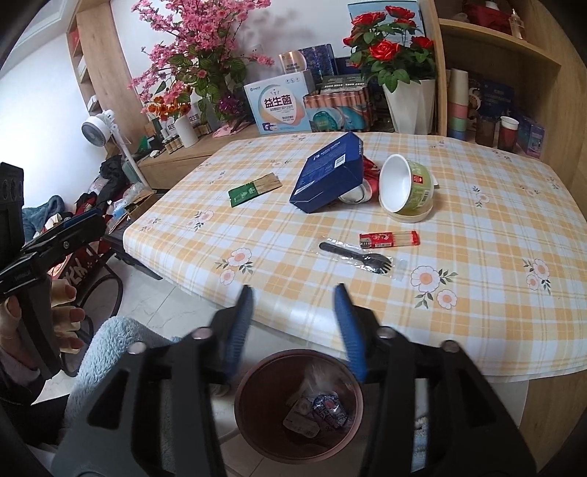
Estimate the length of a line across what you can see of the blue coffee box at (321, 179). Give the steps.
Actual span ≈ 14.0 cm
Edge pixels: (289, 201), (363, 152)
Apparent span = sqrt((363 - 289)^2 + (201 - 152)^2) = 89 px
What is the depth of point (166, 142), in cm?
120.9
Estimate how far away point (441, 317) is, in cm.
20.2
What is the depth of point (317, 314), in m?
0.25
